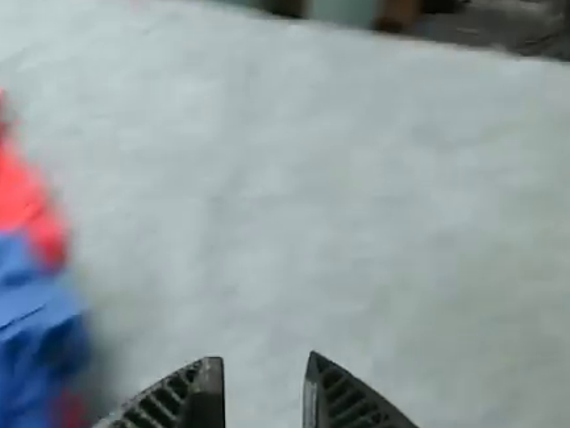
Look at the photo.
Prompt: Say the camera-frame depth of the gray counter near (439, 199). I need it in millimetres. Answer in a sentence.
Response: In camera coordinates, the gray counter near (439, 199) has a depth of 315mm.

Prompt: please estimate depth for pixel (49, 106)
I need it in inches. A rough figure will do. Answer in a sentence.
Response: Pixel (49, 106) appears at a camera distance of 13in.

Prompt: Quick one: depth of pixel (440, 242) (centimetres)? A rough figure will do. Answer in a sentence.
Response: The camera is separated from pixel (440, 242) by 31cm.

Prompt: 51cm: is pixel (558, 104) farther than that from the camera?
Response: No

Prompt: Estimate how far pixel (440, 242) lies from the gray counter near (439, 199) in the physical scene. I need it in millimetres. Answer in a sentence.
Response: The actual distance between the gray counter near (439, 199) and pixel (440, 242) is close to 23mm.

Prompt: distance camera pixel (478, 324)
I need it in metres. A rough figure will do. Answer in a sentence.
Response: Seen from the camera, pixel (478, 324) lies at a depth of 0.30m.

